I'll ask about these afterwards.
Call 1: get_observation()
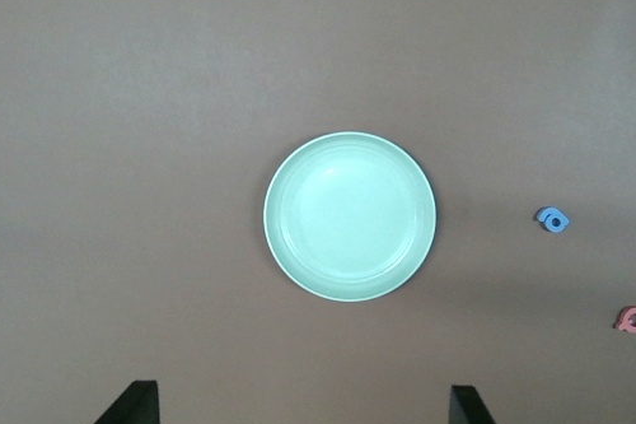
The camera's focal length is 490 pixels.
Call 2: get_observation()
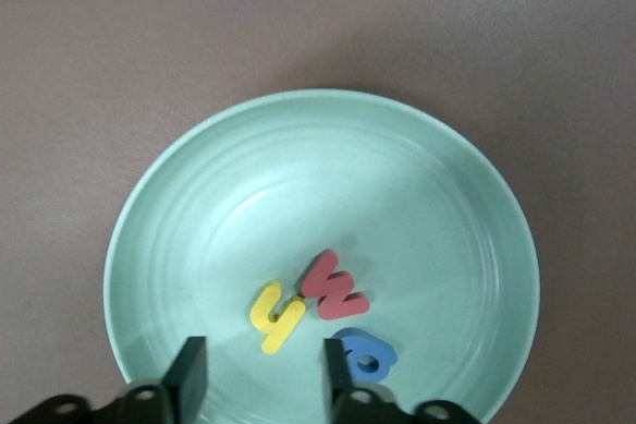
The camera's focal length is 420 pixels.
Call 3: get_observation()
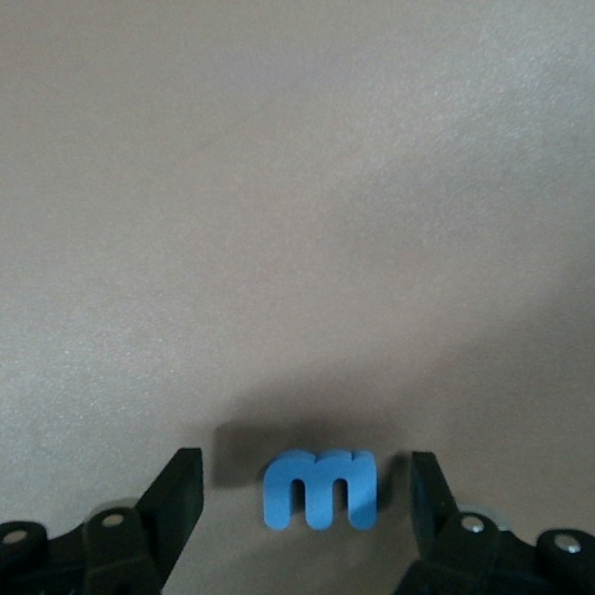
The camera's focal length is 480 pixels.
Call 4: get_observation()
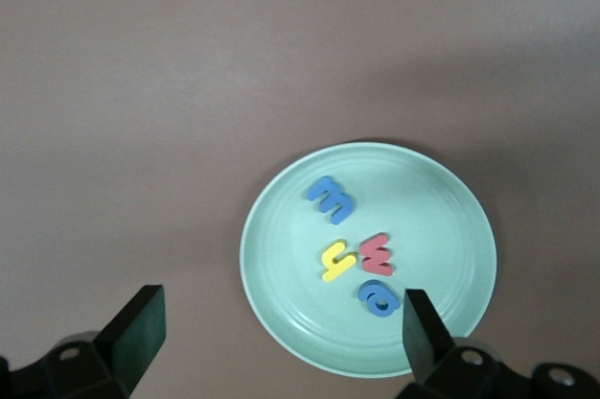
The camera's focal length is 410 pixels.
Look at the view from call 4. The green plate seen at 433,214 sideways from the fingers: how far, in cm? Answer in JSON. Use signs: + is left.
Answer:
{"left_cm": -10.8}
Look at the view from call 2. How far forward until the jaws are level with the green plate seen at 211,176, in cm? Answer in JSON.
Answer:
{"value_cm": 4.3}
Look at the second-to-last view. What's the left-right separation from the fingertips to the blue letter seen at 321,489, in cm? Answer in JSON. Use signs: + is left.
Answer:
{"left_cm": -0.6}
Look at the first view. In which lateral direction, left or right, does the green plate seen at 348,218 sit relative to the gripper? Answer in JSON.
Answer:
{"value": "right"}
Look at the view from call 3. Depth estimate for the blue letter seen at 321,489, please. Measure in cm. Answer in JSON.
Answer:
{"value_cm": 15.0}
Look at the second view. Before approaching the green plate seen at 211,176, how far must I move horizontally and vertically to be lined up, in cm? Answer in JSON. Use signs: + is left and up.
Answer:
{"left_cm": 2.7, "up_cm": 7.6}
